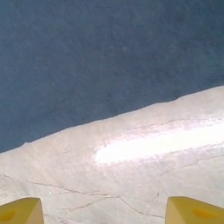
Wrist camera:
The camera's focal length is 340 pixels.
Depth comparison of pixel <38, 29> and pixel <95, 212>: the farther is pixel <95, 212>.
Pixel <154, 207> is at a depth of 18.9 cm.
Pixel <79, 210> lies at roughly 21.1 cm from the camera.
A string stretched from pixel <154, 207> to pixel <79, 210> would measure 4.8 cm.
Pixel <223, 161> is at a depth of 16.1 cm.
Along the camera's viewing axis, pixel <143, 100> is 16.0 cm out.
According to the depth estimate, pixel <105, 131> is 17.7 cm from the camera.
